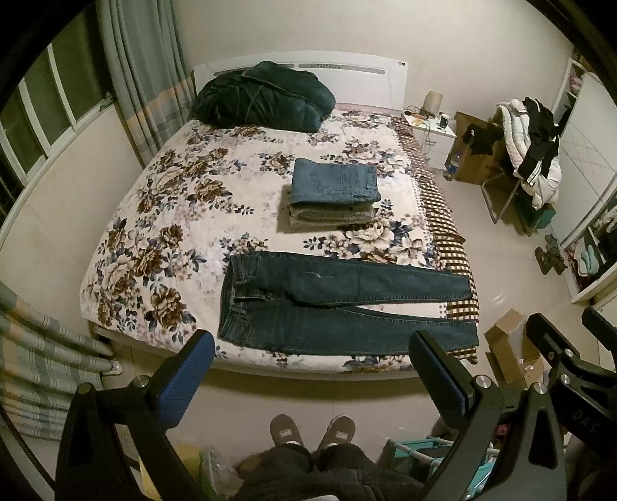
- How far from the camera would you say the floral bed at 161,239 is (centimetres)? Round it. Just the number.
= 86
- How far from the camera would you say the dark green quilt at 262,96 is (centimetres)? Round it. Just the number.
= 119
- How far from the camera would you say the surface at 422,127 is (centimetres)? Round it. Just the number.
= 148
- How far from the camera would you say the surface at 299,282 is (centimetres)? Round it. Just the number.
= 74
- How far from the camera would you say the surface at 488,301 is (centimetres)? Round it. Just the number.
= 122
